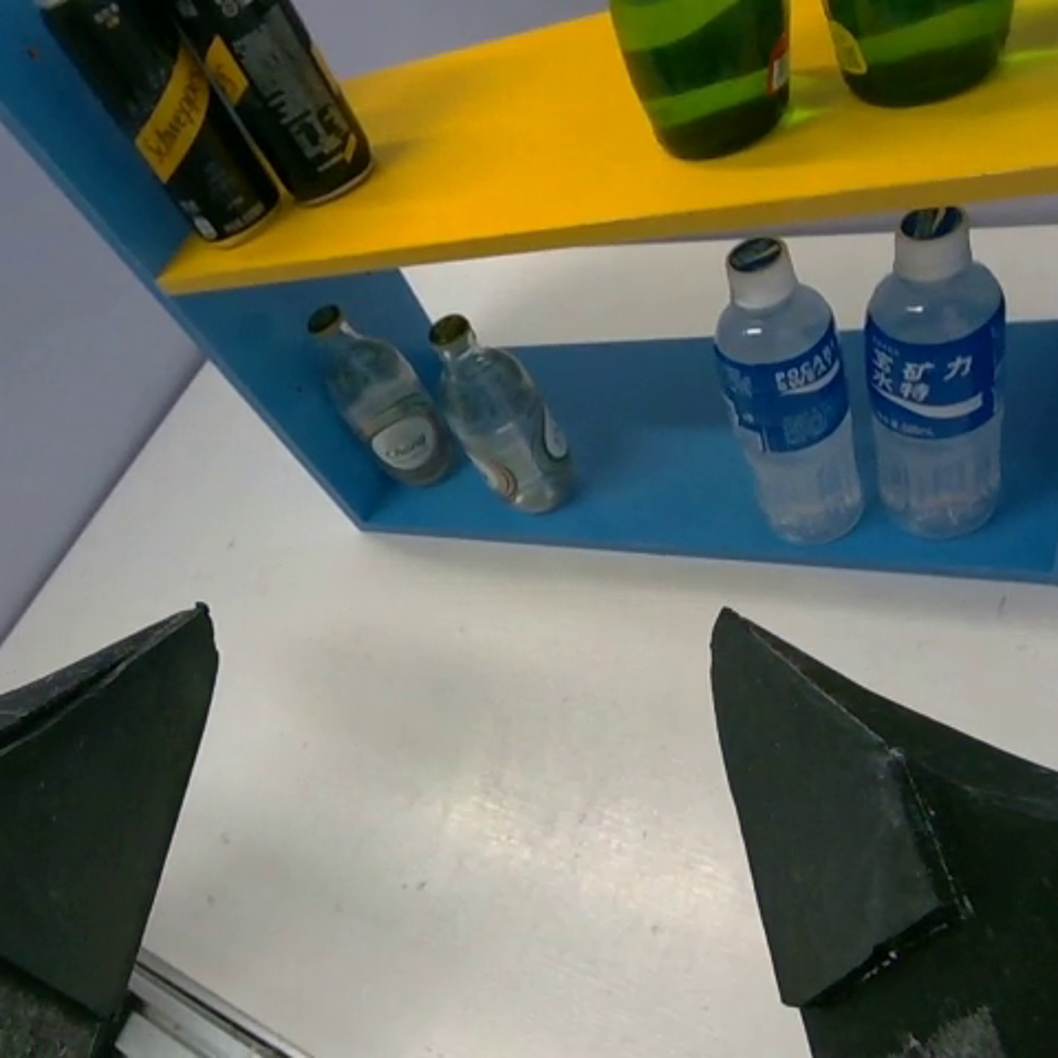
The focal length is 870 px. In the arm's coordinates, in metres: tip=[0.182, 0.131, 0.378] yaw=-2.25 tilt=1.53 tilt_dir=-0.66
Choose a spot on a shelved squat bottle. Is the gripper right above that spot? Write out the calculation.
Shelved squat bottle: at (776, 342)
Spot straight below the gripper: (793, 989)
Error right in the picture: about 0.068 m
Error up in the picture: about 0.252 m
Picture right, in the arm's axes = (cos(yaw), sin(yaw)) = (cos(-2.25), sin(-2.25)) = (-0.628, -0.778)
Picture up, in the arm's axes = (-sin(yaw), cos(yaw)) = (0.778, -0.628)
Move = error right * picture right + error up * picture up = 0.068 * (-0.628, -0.778) + 0.252 * (0.778, -0.628) = (0.153, -0.211) m
Target = tip + move = (0.182, 0.131) + (0.153, -0.211) = (0.335, -0.080) m
Length of the move = sqrt(0.153^2 + (-0.211)^2) = 0.261 m
Lined up (within 0.02 m)? 0.261 >= 0.02, so no
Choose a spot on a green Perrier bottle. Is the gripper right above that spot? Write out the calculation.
Green Perrier bottle: at (708, 60)
Spot straight below the gripper: (793, 989)
Error right in the picture: about 0.069 m, after correcting for the viewing angle (in raw pixels, the point is left of the landing spot)
Error up in the picture: about 0.265 m
Picture right, in the arm's axes = (cos(yaw), sin(yaw)) = (cos(-2.25), sin(-2.25)) = (-0.628, -0.778)
Picture up, in the arm's axes = (-sin(yaw), cos(yaw)) = (0.778, -0.628)
Move = error right * picture right + error up * picture up = 0.069 * (-0.628, -0.778) + 0.265 * (0.778, -0.628) = (0.163, -0.220) m
Target = tip + move = (0.182, 0.131) + (0.163, -0.220) = (0.345, -0.089) m
Length of the move = sqrt(0.163^2 + (-0.220)^2) = 0.274 m
Lined up (within 0.02 m)? 0.274 >= 0.02, so no
